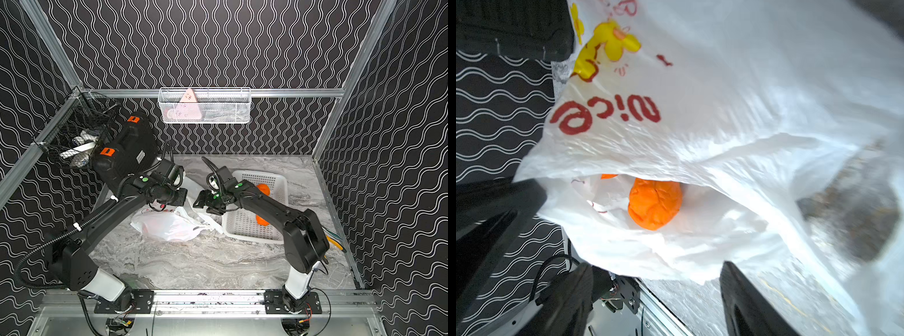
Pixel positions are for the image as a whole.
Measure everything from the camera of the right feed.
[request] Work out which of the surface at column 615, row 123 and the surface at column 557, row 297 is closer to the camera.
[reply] surface at column 557, row 297
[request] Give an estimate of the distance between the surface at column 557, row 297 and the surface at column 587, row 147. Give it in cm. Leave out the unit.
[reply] 8.6
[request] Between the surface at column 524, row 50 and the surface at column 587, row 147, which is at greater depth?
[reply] surface at column 524, row 50
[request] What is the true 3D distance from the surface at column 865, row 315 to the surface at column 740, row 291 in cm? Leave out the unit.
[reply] 17.1
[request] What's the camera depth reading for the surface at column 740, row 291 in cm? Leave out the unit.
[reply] 7.8
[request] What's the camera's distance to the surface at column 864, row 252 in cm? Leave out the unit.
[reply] 17.1
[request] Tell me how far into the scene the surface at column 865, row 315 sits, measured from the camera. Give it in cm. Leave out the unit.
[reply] 17.6
